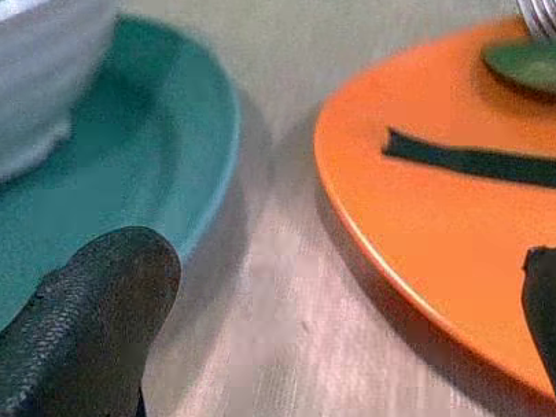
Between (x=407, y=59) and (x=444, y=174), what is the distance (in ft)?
0.252

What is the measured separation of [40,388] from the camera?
0.062 metres

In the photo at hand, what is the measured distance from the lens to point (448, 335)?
0.507ft

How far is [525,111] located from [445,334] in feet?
0.363

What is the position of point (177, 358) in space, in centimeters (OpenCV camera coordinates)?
(-2.8, 4.3, 16.0)

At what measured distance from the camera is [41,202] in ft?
0.661

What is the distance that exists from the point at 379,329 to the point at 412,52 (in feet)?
0.473

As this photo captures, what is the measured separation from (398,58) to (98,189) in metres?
0.141

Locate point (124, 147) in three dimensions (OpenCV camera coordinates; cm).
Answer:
(-5.8, -2.3, 21.4)

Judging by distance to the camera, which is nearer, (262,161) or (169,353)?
(169,353)

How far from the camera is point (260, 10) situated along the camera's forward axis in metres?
0.311

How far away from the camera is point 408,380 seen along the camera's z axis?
147 mm

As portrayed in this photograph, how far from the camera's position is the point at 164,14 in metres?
0.319

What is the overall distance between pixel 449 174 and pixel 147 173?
10.7cm

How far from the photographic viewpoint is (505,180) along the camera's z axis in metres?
0.192

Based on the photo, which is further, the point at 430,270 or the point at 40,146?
the point at 40,146

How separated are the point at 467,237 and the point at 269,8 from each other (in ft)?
0.639

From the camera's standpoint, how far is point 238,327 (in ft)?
0.542

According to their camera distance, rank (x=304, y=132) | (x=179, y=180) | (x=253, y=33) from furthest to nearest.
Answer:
(x=253, y=33) > (x=304, y=132) > (x=179, y=180)

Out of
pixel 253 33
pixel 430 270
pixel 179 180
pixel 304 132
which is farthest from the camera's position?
pixel 253 33

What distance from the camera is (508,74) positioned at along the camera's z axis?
0.224m

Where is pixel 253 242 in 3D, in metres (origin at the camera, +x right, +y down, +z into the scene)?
(-0.008, 0.011, 0.188)

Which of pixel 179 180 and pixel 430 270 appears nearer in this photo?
pixel 430 270
